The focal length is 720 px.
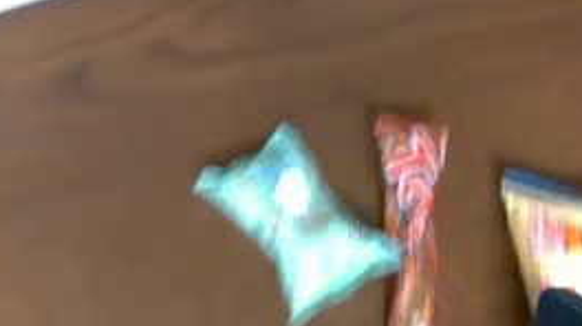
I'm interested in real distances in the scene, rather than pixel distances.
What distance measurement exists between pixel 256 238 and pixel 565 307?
41.7 cm

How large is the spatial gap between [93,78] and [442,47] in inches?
10.56

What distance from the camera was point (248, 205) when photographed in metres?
0.482

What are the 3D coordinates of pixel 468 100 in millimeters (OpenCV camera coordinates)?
(128, -48, 564)

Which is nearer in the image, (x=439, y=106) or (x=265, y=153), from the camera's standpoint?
(x=265, y=153)

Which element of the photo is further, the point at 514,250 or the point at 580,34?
the point at 580,34

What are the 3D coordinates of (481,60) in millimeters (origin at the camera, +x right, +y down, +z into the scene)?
(141, -79, 577)

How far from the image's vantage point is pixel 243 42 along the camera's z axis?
0.556m

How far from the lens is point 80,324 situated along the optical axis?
47.3 centimetres

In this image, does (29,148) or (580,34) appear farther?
(580,34)

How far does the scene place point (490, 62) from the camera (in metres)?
0.577

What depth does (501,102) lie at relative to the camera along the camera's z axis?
1.863 feet

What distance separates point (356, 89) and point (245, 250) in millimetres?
149

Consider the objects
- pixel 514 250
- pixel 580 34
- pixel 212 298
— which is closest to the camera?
pixel 212 298

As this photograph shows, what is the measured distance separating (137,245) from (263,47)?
0.181 metres

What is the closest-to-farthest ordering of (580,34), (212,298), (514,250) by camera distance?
(212,298) < (514,250) < (580,34)

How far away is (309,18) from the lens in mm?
570

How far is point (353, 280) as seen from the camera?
492mm

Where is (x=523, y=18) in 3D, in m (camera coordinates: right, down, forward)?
(0.177, -0.114, 0.594)

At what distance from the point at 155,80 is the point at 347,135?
148 mm

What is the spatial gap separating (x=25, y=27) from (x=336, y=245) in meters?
0.289

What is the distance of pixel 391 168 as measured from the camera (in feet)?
1.654

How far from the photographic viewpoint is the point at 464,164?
547 millimetres
